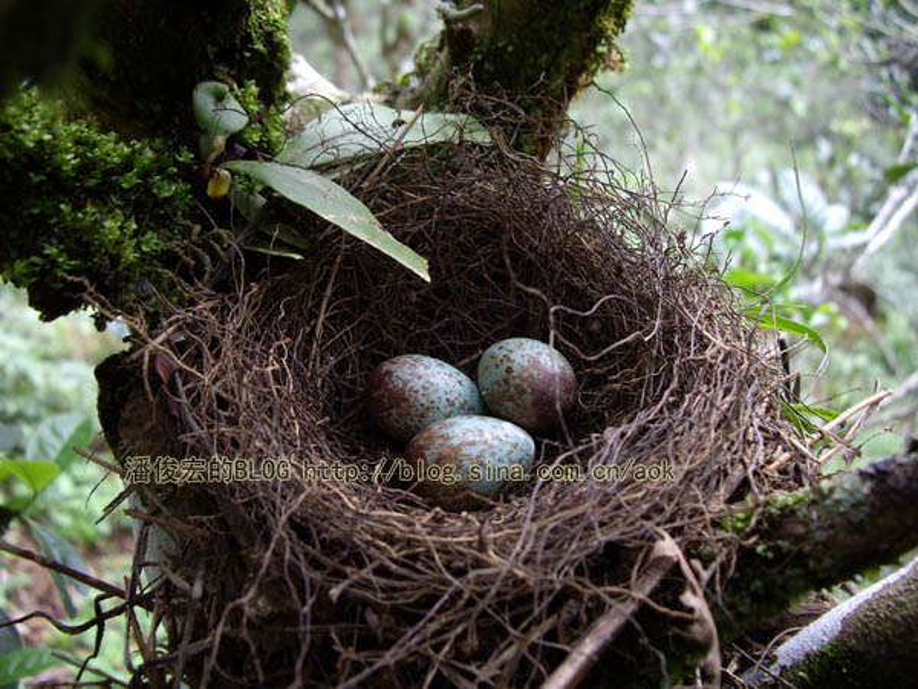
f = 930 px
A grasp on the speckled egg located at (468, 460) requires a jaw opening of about 2.2 centimetres.
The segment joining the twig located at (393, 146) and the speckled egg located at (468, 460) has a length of 8.1 centimetres.
